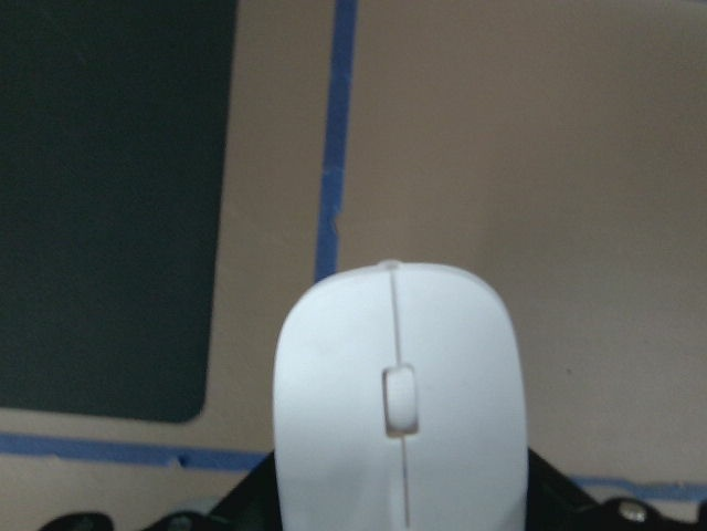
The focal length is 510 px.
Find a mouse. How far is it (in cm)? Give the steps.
Location: (399, 404)
Opposite edges: (273, 396), (523, 396)
Size in pixels = 523 − 273 = 250 px
Physical size ≈ 6.0 cm
Distance from the camera = focal length × physical size / size in pixels = 510 × 6.0 / 250 = 12.2 cm
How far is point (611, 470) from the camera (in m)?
0.254
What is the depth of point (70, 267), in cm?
22.6
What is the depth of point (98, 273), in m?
0.227
